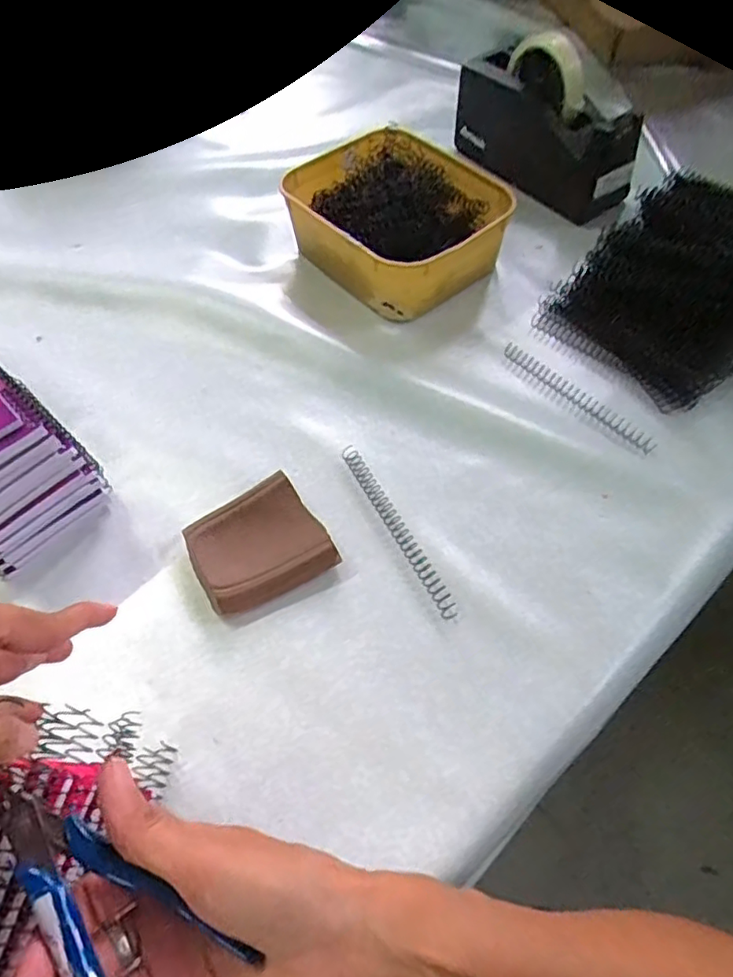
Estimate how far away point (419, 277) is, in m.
0.549
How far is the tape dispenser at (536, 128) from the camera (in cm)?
62.1
